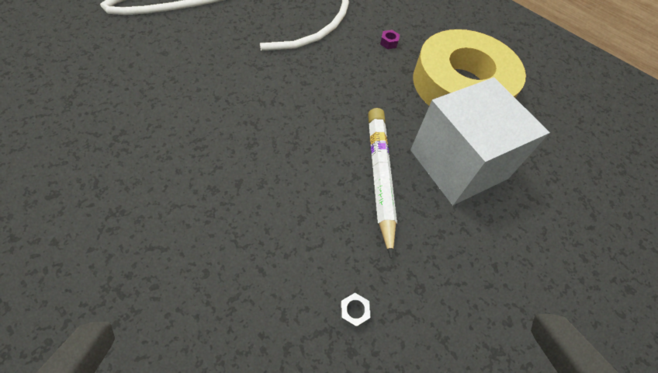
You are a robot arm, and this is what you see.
Input: Guess how far pixel (455, 123) is from the lens.
Options: 9.2 cm | 19.0 cm
Output: 19.0 cm
Input: Guess how far pixel (79, 74) is from the lens.
Options: 15.0 cm | 24.6 cm
Output: 24.6 cm
Input: Guess how far pixel (144, 183) is from the lens.
Options: 20.8 cm | 39.1 cm | 73.4 cm
Output: 20.8 cm
Input: Guess how far the pencil seen at (382, 177) is from the lens.
Options: 38.6 cm | 21.1 cm
Output: 21.1 cm
Input: Guess how far the nut seen at (359, 302) is from the lens.
Options: 4.5 cm | 35.8 cm | 17.9 cm | 8.9 cm
Output: 17.9 cm
Input: Guess how far pixel (140, 364) is from the lens.
Options: 26.8 cm | 16.2 cm
Output: 16.2 cm
Input: What's nearer the camera in this picture, the block seen at (476, 139) or pixel (109, 67)?
Options: pixel (109, 67) | the block seen at (476, 139)
Output: the block seen at (476, 139)
